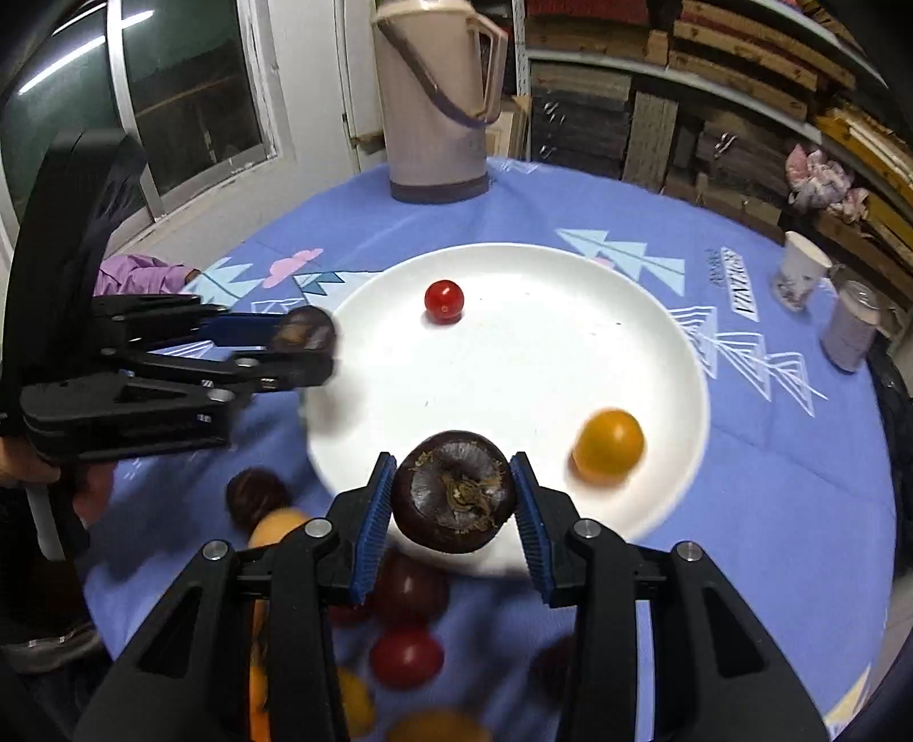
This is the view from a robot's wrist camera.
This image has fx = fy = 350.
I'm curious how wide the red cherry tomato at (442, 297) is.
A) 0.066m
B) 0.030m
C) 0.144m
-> B
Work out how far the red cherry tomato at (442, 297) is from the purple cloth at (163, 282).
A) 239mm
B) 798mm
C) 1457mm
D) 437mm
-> B
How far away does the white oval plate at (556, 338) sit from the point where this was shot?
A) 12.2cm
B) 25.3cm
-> B
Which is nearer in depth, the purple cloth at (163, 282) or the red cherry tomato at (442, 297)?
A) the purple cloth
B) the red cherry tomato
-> B
